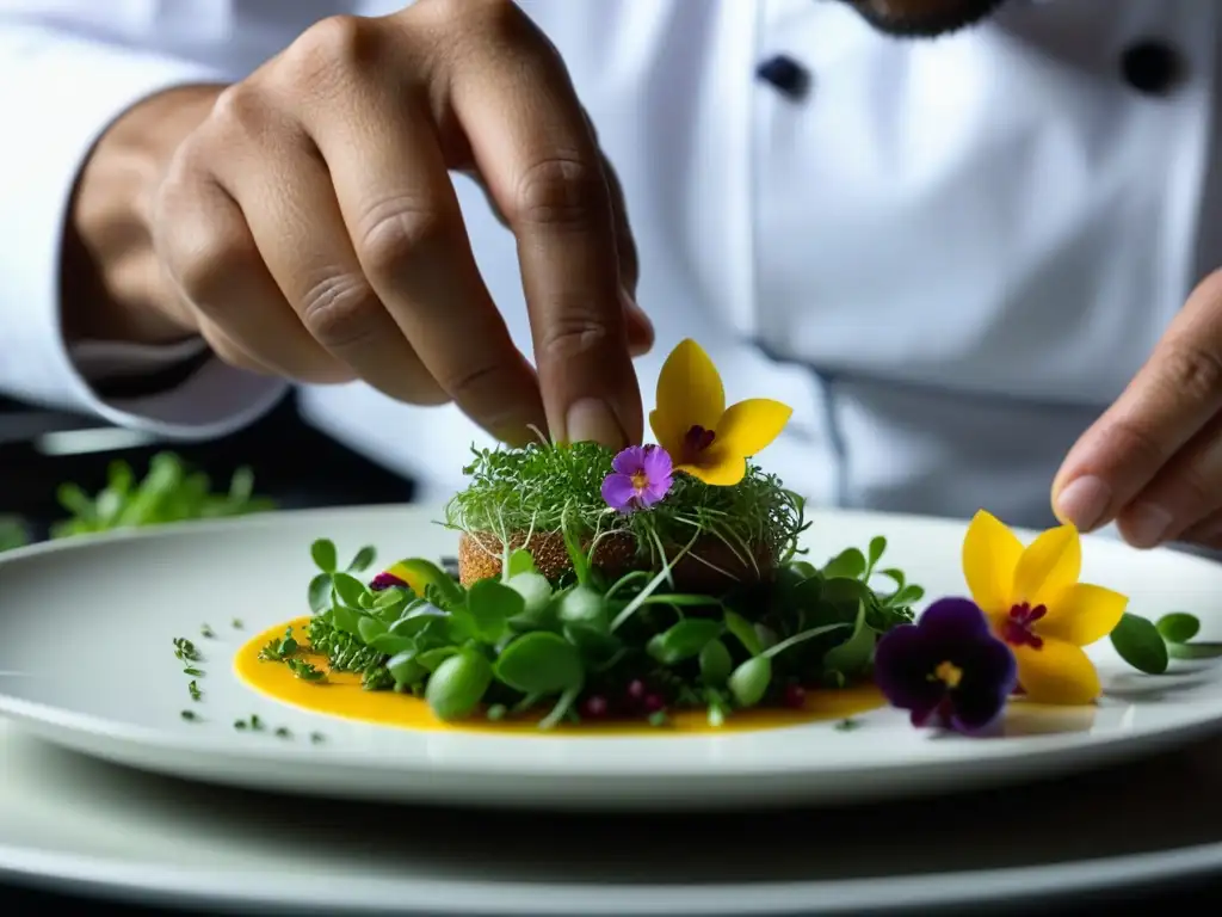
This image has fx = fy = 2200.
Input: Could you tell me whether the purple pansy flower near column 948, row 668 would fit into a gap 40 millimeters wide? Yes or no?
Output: yes
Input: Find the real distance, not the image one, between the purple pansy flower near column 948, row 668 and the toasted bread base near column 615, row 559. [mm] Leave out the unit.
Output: 86
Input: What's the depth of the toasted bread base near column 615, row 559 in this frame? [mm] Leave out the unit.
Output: 432
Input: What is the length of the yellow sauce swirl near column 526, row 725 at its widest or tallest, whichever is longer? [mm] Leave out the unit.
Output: 114
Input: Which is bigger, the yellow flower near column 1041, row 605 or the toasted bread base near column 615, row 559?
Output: toasted bread base
